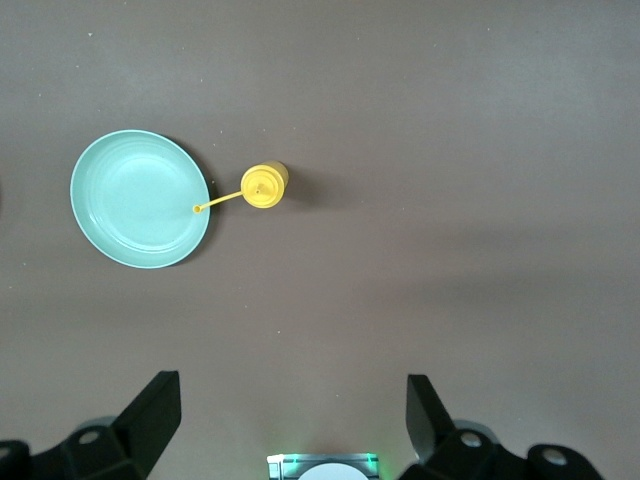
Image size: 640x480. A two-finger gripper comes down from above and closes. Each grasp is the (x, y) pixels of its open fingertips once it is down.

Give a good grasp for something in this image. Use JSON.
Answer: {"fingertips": [[246, 160], [282, 209]]}

